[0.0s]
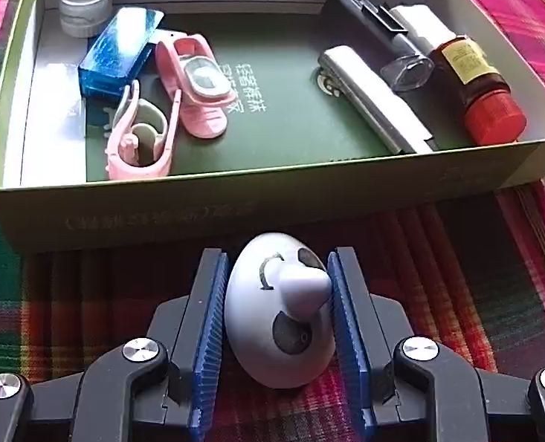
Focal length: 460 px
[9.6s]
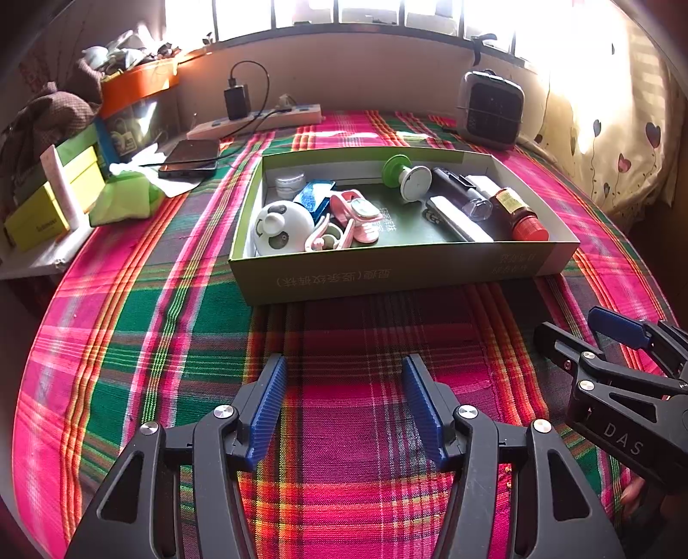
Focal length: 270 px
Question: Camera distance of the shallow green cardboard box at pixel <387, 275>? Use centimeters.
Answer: Roughly 13.8 cm from the viewpoint.

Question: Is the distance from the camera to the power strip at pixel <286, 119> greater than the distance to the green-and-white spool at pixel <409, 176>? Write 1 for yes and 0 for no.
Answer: 1

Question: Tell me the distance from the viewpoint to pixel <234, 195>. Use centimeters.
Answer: Estimated at 23.0 cm.

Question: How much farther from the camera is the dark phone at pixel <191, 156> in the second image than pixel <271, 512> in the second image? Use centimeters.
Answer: About 19.6 cm.

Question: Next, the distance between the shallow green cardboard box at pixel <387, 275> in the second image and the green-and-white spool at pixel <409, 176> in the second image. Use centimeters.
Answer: Straight line: 10.3 cm.

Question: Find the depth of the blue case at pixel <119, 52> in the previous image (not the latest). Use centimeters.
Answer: Somewhere near 17.1 cm.

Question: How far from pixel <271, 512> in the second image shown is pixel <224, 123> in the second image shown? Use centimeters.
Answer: They're about 53.0 cm apart.

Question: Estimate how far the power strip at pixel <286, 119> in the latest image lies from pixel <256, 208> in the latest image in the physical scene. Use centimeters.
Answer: Roughly 31.2 cm in a straight line.

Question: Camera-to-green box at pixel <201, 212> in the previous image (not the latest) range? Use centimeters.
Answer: It's about 13.8 cm away.

